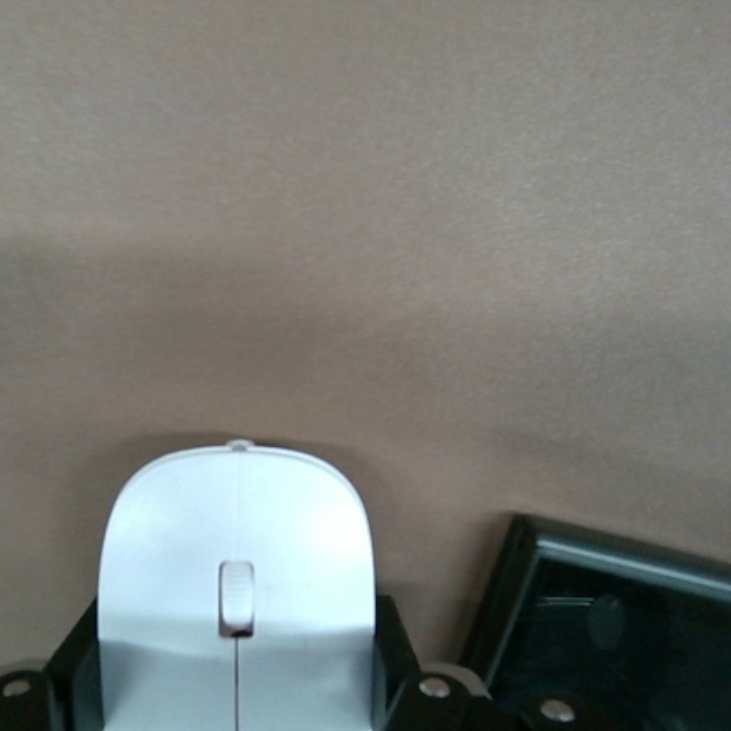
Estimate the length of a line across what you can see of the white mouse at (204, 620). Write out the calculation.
Real span ≈ 5.6 cm
Edges: (99, 620), (373, 620)
Span in the image = 373 - 99 = 274 px
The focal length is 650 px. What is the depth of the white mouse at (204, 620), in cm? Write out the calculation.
Distance from the camera = focal length * real span / span in the image = 650 * 5.6 / 274 = 13.3 cm
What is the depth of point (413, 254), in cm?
13.5
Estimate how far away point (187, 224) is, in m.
0.135
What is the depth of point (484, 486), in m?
0.146
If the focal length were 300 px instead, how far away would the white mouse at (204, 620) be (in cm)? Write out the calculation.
Distance from the camera = focal length * real span / span in the image = 300 * 5.6 / 274 = 6.1 cm
